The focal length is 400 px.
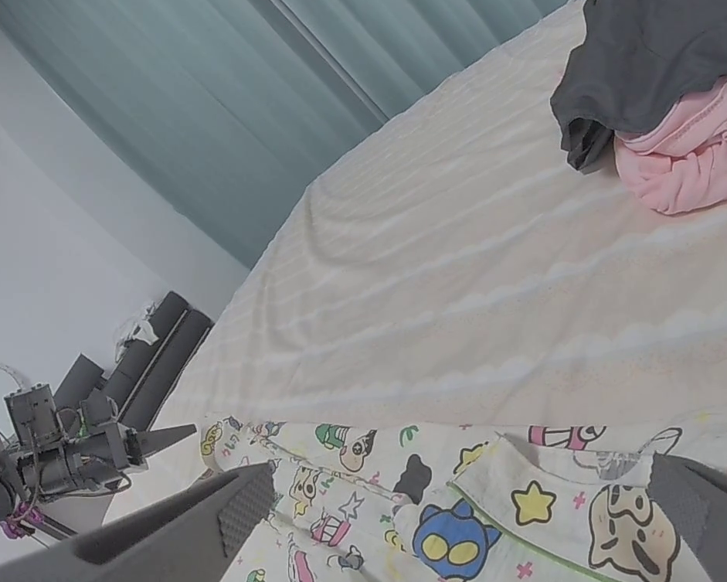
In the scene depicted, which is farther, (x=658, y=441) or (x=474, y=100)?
(x=474, y=100)

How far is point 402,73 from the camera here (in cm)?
145.8

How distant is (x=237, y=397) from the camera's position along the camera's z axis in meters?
0.642

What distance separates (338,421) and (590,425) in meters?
0.244

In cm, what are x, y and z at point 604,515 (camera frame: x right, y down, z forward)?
(9.3, 9.3, 13.1)

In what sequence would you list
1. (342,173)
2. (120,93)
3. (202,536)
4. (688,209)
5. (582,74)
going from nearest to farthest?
(202,536) < (688,209) < (582,74) < (342,173) < (120,93)

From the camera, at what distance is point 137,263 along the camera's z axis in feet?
7.947

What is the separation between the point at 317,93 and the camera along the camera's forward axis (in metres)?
1.645

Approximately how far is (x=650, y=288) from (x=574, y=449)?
109 millimetres

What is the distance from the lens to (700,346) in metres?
0.158

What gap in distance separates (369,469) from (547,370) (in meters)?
0.159

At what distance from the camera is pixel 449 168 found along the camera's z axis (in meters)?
0.602

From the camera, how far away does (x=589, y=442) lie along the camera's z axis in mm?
179

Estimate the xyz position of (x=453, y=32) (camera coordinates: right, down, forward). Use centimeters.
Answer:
(29.6, -94.4, 126.8)

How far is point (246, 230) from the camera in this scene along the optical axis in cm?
250.1

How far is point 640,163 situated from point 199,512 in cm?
31.4

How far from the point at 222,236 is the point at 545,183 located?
2.534 m

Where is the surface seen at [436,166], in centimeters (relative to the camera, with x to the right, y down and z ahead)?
(12.0, -21.1, 65.3)

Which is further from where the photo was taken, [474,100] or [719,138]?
[474,100]

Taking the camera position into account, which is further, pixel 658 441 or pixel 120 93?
pixel 120 93

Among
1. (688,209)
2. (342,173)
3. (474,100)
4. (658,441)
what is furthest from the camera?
(342,173)

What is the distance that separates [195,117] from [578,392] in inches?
88.06

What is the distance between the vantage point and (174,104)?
1945mm
